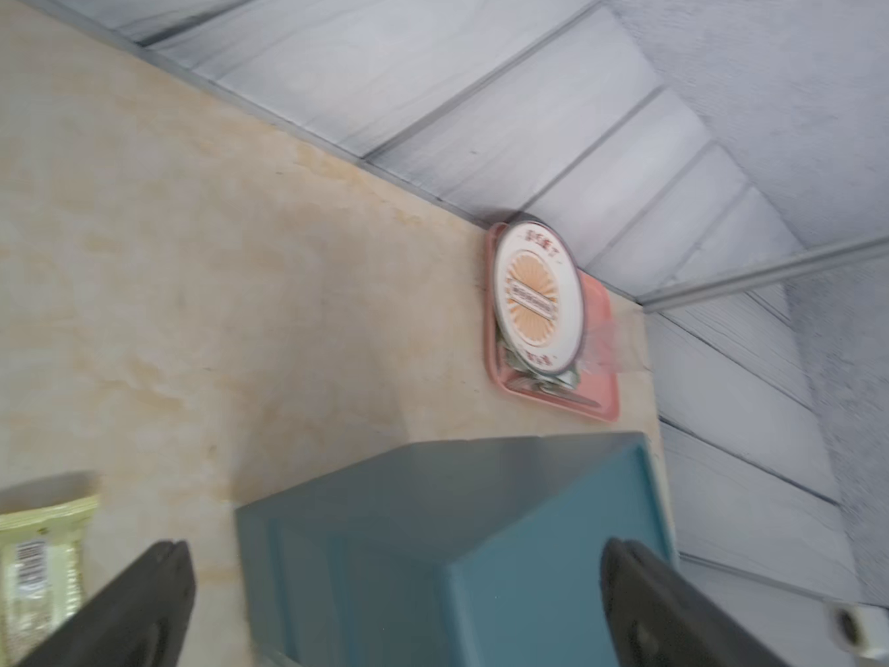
<question>Suppose you drive the end effector forward by 0.07 metres. Would you still come up short of the green packet at (x=32, y=538)? True or false?</question>
<answer>true</answer>
<question>What's the left-right separation from the fingertips to the green packet at (x=32, y=538)? (Unit: m)</question>
<answer>left 0.196 metres</answer>
